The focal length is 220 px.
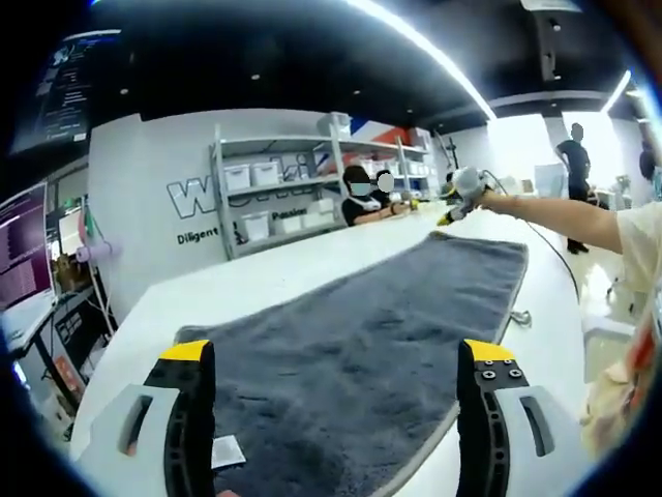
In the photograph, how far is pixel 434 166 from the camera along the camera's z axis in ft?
15.021

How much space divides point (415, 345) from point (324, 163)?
3430 millimetres

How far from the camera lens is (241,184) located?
2.014 m

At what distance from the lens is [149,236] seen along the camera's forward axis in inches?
72.49

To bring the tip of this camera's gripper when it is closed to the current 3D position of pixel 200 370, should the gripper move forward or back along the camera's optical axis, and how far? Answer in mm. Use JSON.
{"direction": "back", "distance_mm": 53}

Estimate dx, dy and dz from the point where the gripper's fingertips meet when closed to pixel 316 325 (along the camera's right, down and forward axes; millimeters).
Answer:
(-23, 54, 160)

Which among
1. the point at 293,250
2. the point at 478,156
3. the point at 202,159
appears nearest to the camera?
the point at 293,250

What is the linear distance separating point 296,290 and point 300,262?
0.259 metres

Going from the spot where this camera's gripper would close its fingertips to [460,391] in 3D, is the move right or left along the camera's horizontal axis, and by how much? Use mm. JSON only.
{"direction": "right", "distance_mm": 59}

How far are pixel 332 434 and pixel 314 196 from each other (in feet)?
10.828

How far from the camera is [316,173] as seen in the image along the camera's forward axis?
3.231m

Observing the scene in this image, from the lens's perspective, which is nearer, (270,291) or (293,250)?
(270,291)

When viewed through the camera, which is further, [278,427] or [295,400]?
[295,400]

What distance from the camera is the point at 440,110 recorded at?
374.3 centimetres

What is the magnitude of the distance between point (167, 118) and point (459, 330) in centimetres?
329.4

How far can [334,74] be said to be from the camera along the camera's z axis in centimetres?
232.6

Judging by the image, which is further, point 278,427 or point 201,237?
point 201,237

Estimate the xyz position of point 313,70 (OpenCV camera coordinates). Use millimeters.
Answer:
(-276, -2310, 2168)

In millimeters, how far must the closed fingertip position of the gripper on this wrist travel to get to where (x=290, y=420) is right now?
91

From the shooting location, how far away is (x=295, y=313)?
329 millimetres

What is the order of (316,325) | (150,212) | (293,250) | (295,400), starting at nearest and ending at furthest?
(295,400), (316,325), (293,250), (150,212)

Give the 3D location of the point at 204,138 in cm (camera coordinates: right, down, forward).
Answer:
(-167.8, -140.9, 219.3)

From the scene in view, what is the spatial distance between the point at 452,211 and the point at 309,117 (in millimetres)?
3405

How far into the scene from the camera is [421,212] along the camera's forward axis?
151.3 cm

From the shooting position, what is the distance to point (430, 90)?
9.766 ft

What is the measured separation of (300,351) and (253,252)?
255.7 centimetres

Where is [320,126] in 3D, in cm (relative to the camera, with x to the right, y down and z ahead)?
(-22.4, -181.3, 293.1)
